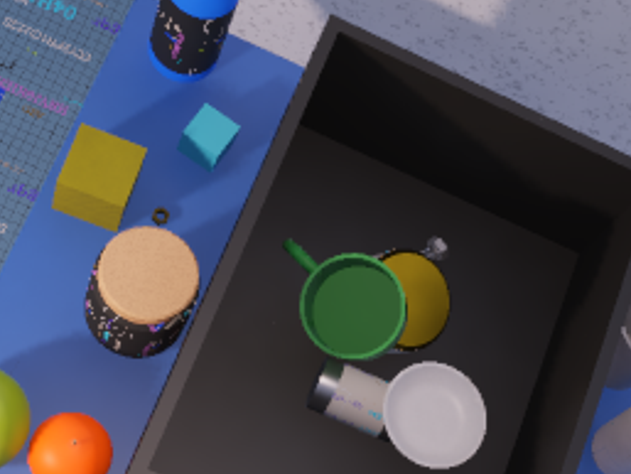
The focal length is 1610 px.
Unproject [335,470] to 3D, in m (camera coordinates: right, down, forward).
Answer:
(0.016, 0.190, 1.307)

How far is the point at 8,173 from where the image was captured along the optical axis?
1.99 meters

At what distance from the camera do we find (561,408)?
1250mm

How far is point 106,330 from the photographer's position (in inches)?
49.79

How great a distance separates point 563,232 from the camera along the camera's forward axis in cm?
140.4

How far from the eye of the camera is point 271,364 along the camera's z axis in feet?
4.36

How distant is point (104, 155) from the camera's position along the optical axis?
4.282ft

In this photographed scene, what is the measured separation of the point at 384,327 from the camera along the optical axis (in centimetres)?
130.0

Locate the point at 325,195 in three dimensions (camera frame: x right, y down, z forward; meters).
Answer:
(0.009, -0.035, 1.394)

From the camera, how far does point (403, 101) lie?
1.31 m

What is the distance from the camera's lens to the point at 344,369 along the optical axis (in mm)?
1295
